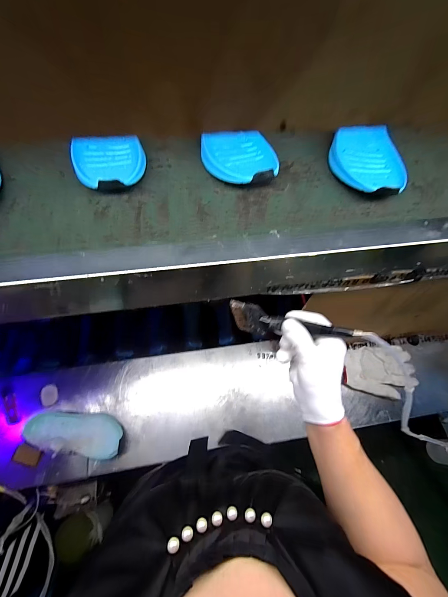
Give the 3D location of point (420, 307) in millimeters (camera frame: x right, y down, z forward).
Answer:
(417, 20, 559)

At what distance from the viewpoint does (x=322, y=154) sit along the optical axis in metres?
0.414

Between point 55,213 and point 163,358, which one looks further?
point 163,358

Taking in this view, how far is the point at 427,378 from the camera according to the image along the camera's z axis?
692 mm

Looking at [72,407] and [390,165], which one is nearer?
[390,165]

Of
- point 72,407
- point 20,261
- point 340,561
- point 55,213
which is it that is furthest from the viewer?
point 72,407

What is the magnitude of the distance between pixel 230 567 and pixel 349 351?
59.3 cm

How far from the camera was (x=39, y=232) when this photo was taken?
0.326m

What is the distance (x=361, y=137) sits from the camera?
410 millimetres

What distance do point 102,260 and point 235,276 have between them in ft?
1.489

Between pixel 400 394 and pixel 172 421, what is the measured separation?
556mm

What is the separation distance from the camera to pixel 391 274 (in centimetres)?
41.4

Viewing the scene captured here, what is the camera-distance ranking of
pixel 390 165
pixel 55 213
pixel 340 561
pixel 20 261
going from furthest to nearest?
1. pixel 390 165
2. pixel 55 213
3. pixel 20 261
4. pixel 340 561

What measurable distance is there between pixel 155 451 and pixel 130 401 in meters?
0.123

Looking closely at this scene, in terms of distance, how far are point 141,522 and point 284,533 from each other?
134mm

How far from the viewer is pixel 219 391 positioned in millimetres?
638

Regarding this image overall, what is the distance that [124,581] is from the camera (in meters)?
0.207

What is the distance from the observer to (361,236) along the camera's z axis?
34.6cm

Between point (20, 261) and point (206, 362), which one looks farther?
point (206, 362)

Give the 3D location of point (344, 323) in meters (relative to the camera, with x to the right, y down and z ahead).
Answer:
(0.309, 0.064, 0.676)

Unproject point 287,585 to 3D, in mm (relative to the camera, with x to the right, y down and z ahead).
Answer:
(46, 210, 192)

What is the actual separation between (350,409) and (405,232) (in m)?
0.465

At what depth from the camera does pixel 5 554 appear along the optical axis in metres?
0.599
